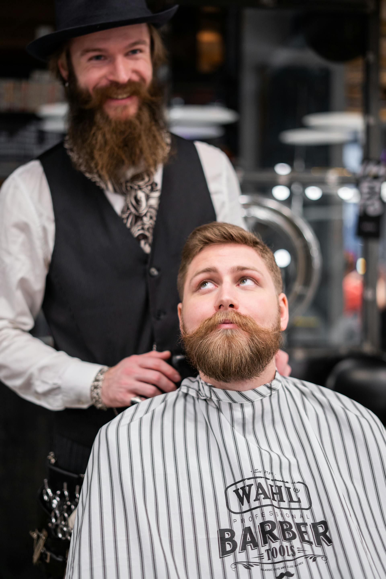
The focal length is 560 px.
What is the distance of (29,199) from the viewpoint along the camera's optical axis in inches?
68.9

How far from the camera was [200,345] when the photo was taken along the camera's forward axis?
1.34 meters

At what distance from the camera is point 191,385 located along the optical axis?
59.2 inches

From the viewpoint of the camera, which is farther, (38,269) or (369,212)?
(369,212)

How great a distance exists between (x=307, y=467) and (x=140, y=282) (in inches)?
29.1

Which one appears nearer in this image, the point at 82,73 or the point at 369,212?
the point at 82,73

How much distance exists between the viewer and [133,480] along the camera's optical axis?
4.30 ft

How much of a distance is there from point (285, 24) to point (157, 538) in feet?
12.4

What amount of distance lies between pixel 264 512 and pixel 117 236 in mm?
910

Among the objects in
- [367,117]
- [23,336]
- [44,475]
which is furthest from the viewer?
[367,117]

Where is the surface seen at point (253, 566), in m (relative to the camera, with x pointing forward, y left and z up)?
(1.23, -0.13, -0.61)

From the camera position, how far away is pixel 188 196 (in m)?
1.86

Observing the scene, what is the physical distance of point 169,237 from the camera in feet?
5.85

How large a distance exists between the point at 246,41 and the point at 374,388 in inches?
123

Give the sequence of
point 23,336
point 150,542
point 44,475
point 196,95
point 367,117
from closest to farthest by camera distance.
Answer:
point 150,542
point 23,336
point 44,475
point 367,117
point 196,95

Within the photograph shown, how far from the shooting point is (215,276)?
1449 millimetres

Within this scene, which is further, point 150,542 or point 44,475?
point 44,475

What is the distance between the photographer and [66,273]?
172 centimetres

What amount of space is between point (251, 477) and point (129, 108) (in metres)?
1.14

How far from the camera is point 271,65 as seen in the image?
461cm

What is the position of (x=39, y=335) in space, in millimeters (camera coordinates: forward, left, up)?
(3635, 1001, -299)

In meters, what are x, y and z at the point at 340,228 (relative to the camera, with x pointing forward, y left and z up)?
(4.37, -1.16, 0.47)

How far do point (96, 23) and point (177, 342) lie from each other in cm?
97
